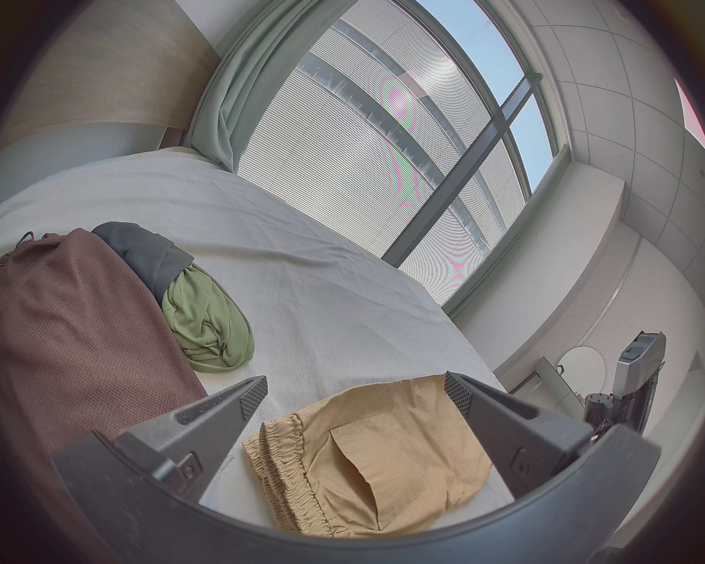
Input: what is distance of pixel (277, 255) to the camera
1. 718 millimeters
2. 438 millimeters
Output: 2
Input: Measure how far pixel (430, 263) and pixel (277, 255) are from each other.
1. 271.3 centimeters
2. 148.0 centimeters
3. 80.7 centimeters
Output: 2
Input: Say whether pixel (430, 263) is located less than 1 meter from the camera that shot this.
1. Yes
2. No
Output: 2
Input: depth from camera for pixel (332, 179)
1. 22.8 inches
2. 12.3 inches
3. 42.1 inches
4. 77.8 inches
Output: 3
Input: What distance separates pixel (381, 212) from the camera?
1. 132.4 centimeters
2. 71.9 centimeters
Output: 1
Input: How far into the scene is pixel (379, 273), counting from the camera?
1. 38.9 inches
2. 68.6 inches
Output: 1
